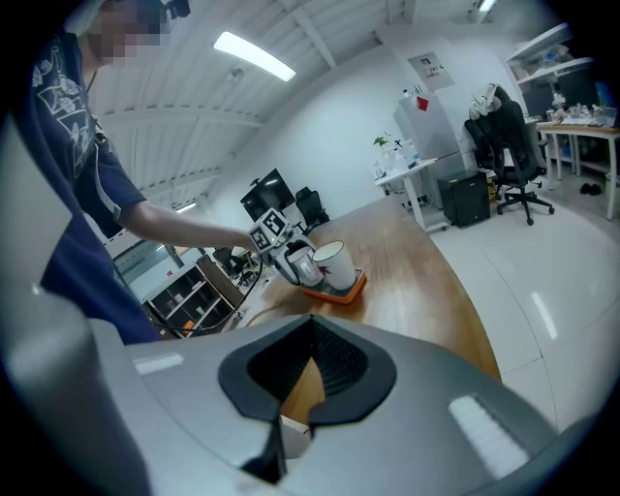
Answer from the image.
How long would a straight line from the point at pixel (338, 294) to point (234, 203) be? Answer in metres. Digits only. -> 4.17
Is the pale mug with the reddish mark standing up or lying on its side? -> Standing upright
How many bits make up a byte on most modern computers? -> Eight bits
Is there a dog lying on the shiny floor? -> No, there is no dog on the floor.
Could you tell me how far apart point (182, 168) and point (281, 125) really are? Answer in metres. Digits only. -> 2.25
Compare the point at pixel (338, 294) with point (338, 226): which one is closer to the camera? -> point at pixel (338, 294)
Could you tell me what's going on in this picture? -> In a bright white office or lab, a person in a dark blue short-sleeved top reaches a hand-held gripper towards a white mug on a wooden table, with office chairs, desks and a screen in the background.
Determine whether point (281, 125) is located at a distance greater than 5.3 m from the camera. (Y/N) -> N
